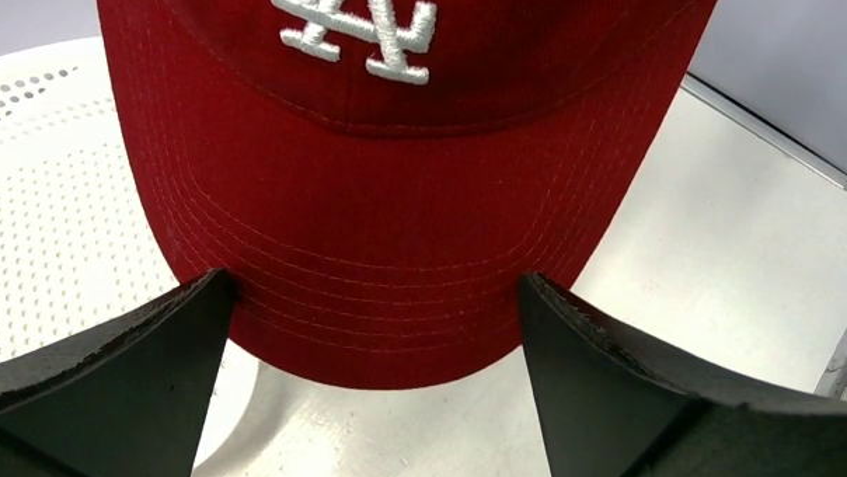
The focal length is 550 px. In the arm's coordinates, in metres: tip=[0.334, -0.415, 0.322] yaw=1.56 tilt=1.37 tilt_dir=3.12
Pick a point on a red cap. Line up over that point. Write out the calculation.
Red cap: at (396, 86)
Where the gripper would land: (376, 281)
Gap right in the picture ≈ 0.003 m
Gap up in the picture ≈ 0.020 m
Picture right, in the arm's axes = (cos(yaw), sin(yaw)) = (cos(1.56), sin(1.56)) = (0.011, 1.000)
Picture up, in the arm's axes = (-sin(yaw), cos(yaw)) = (-1.000, 0.011)
Move = gap right × picture right + gap up × picture up = 0.003 × (0.011, 1.000) + 0.020 × (-1.000, 0.011) = (-0.020, 0.003) m
Target = tip + move = (0.334, -0.415) + (-0.020, 0.003) = (0.314, -0.412) m
Length of the move = √((-0.020)² + 0.003²) = 0.02022 m
Lined up already (within 0.02 m)? 0.02022 ≥ 0.02, so no
